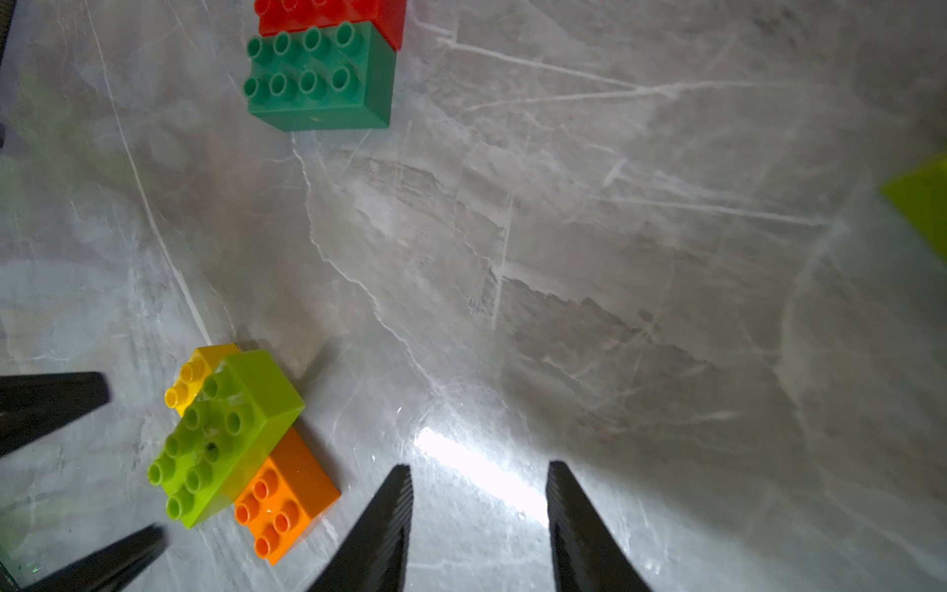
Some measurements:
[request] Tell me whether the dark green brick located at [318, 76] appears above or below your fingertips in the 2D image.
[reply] In the 2D image, the dark green brick located at [318, 76] is above the fingertips.
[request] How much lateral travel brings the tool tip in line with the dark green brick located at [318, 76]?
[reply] My estimate is 64 millimetres left.
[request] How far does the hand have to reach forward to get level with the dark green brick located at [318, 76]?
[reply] 96 millimetres ahead.
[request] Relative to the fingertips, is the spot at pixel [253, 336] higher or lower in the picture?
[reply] The spot at pixel [253, 336] is higher in the picture.
